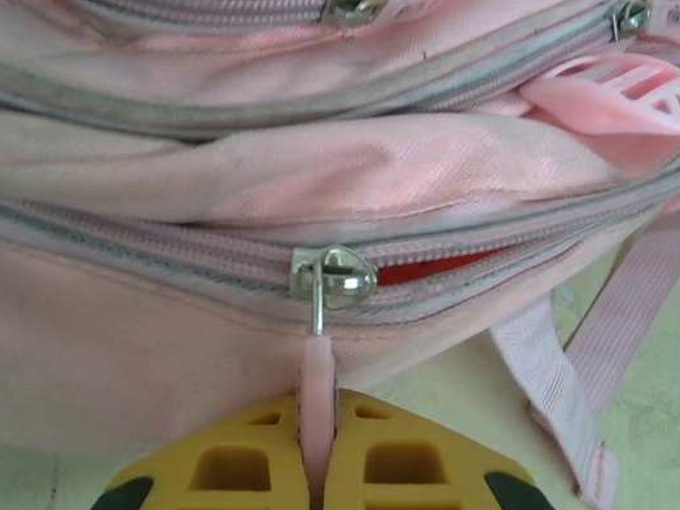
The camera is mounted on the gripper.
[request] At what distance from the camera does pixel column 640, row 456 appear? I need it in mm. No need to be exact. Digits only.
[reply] 241
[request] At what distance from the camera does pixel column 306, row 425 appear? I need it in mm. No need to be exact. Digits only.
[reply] 73
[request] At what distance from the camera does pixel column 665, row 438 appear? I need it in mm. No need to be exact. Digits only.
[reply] 250
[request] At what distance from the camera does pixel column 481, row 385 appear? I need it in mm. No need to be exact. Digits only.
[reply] 218
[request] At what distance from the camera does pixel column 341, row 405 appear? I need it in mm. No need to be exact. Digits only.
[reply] 85
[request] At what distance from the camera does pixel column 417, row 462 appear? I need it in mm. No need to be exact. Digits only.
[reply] 74
